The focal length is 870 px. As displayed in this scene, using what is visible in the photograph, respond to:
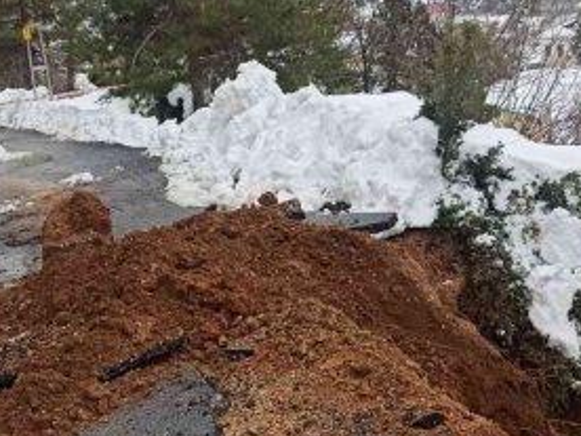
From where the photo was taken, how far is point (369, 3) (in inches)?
831

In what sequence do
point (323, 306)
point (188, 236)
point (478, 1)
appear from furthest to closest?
point (478, 1)
point (188, 236)
point (323, 306)

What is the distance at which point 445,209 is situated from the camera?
7337 mm

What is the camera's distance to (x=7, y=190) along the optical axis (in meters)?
11.9

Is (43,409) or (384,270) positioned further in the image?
(384,270)

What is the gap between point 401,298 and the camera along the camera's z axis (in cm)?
601

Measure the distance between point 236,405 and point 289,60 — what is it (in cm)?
1298

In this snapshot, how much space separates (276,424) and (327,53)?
13640 millimetres

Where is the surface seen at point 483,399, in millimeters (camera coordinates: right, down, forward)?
(1229, 1158, 5534)

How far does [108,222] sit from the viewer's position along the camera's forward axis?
799 centimetres

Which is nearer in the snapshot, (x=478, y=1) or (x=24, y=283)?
(x=24, y=283)

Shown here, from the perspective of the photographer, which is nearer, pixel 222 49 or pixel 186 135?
pixel 186 135

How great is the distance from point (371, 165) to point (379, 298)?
273 centimetres

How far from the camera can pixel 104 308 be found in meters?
5.64

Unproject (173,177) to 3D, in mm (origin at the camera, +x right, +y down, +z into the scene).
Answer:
(-1527, -520, 11304)

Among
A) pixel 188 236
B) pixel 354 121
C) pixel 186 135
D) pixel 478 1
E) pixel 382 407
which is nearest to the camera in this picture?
pixel 382 407

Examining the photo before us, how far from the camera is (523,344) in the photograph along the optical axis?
6.37 metres

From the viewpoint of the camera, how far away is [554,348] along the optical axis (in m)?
6.28

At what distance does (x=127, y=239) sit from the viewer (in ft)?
21.0

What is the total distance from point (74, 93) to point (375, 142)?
54.7 ft

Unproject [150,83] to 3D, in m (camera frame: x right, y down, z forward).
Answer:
(-2.57, -2.46, 15.91)

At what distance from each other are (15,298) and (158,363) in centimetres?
171

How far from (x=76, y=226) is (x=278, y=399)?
378 cm
